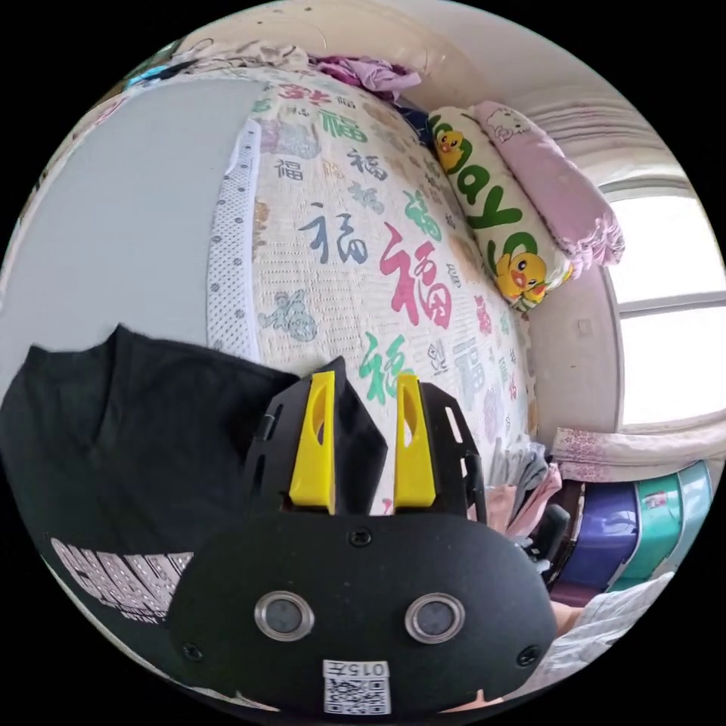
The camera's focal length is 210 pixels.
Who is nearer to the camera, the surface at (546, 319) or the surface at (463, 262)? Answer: The surface at (463, 262) is nearer.
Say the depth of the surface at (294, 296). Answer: It's 312 mm away.
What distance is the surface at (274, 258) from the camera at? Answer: Estimated at 294 mm.
